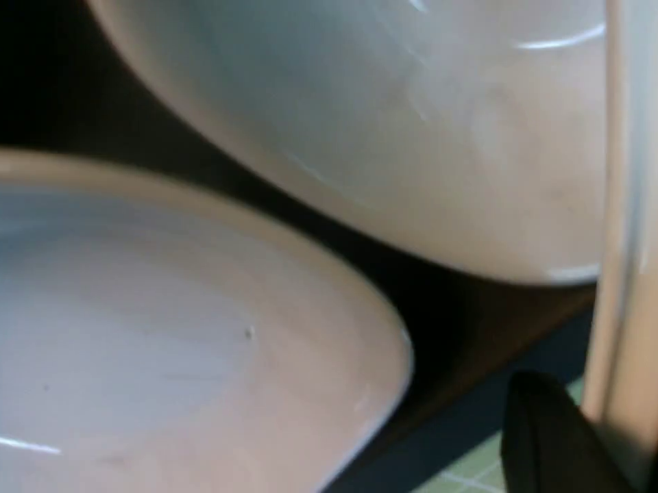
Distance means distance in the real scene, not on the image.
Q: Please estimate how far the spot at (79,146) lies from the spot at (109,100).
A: 1.1 cm
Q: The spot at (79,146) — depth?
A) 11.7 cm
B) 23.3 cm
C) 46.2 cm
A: A) 11.7 cm
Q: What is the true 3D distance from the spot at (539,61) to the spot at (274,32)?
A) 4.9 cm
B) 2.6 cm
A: A) 4.9 cm
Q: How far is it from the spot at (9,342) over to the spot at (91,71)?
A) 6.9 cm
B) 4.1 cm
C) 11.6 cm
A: A) 6.9 cm
